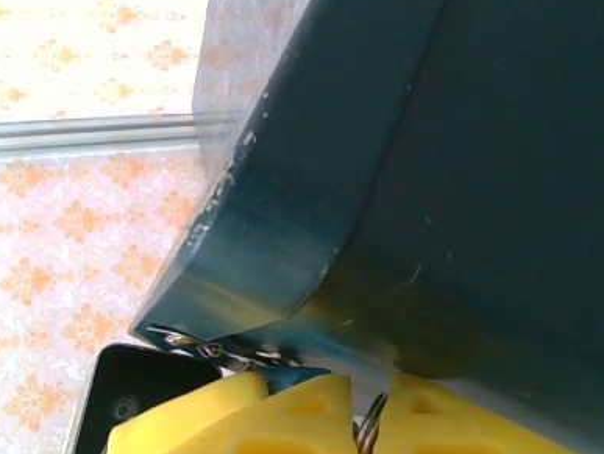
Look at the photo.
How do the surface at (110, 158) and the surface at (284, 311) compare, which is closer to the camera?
The surface at (284, 311).
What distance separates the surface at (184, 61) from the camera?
30.5 in.
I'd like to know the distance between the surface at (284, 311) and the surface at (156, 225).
30.8 in.
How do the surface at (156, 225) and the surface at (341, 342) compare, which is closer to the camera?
The surface at (341, 342).
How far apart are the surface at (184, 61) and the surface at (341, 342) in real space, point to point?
29.2 in.
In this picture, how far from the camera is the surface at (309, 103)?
2.8 in.
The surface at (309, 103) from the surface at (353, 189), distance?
0.4 in.
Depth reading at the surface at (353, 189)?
2.8 in.
